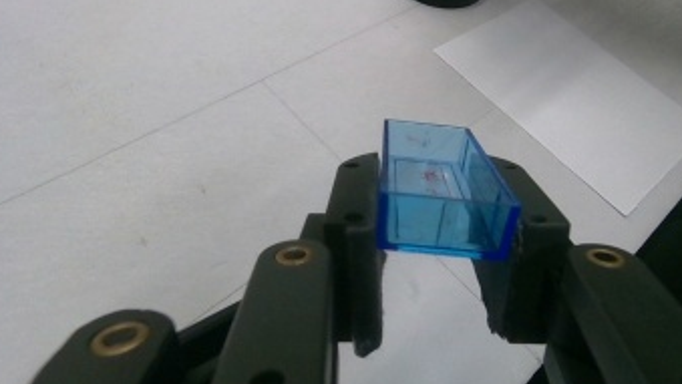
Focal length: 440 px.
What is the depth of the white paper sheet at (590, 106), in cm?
27.7
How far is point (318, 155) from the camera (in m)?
0.216
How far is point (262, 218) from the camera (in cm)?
19.5
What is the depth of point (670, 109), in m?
0.275
